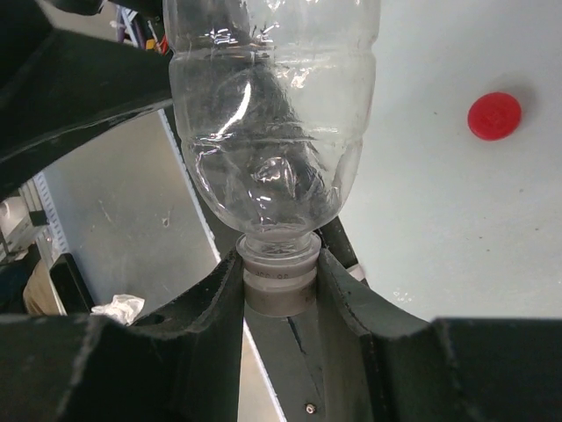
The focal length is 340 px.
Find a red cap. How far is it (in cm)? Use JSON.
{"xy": [493, 115], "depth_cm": 22.7}
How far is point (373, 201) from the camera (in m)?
0.29
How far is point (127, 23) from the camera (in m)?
0.42
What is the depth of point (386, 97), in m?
0.27
